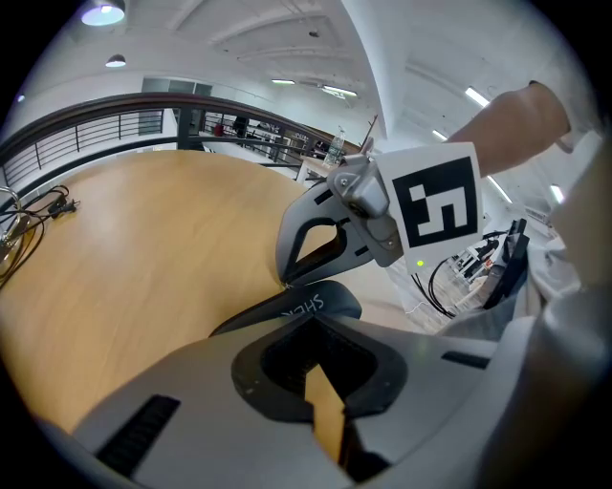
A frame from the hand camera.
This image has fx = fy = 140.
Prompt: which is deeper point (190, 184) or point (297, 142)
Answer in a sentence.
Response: As for point (190, 184) and point (297, 142), the farther away is point (297, 142).

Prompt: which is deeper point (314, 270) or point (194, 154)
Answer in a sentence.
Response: As for point (314, 270) and point (194, 154), the farther away is point (194, 154).

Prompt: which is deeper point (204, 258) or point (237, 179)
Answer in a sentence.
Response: As for point (204, 258) and point (237, 179), the farther away is point (237, 179).

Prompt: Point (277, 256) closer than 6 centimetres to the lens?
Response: No.

